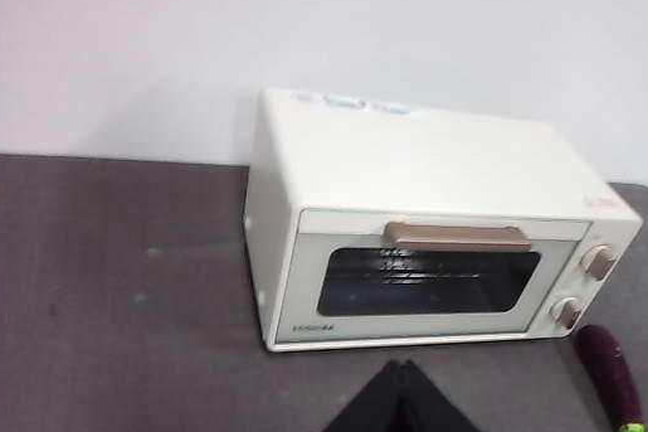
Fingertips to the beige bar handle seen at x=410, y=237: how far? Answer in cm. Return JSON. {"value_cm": 34.6}
